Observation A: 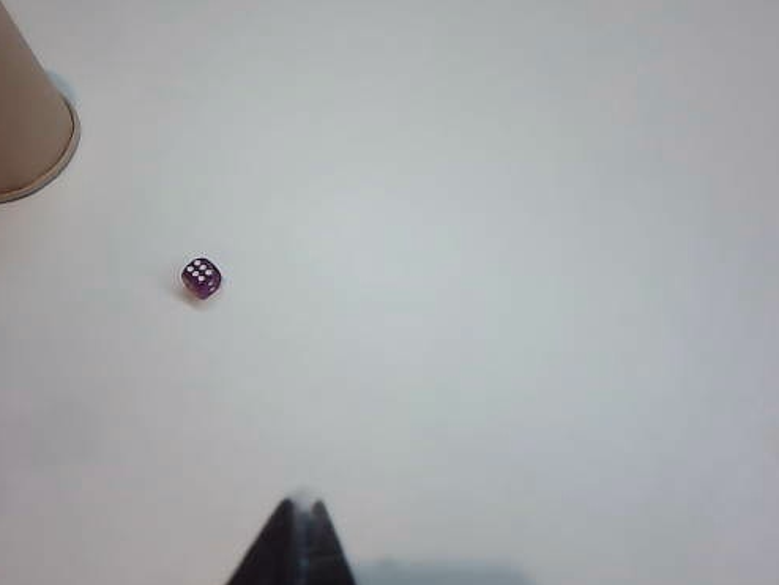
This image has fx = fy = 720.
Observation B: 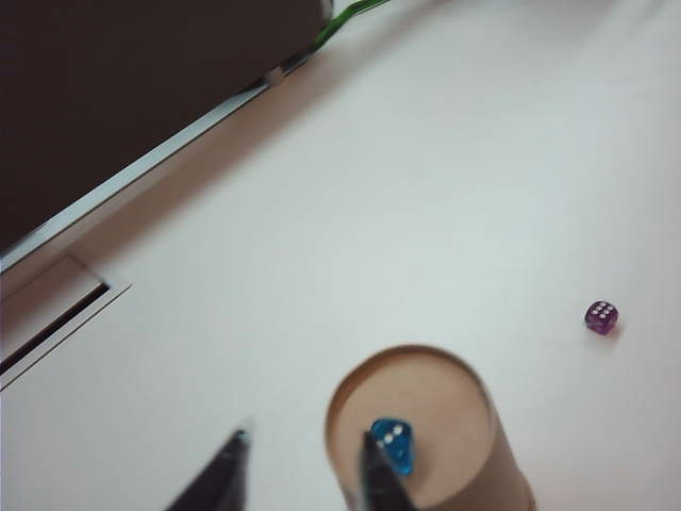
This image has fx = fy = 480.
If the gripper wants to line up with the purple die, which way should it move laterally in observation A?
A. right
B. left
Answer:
B.
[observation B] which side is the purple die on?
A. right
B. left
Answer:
A.
